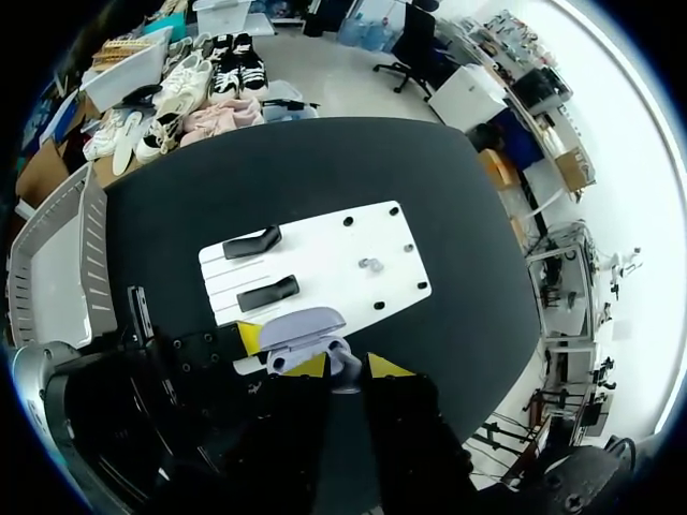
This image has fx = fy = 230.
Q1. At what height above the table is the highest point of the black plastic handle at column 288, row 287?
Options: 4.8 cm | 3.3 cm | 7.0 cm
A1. 4.8 cm

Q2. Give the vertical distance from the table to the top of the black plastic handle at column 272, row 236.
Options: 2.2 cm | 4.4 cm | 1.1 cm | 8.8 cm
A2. 4.4 cm

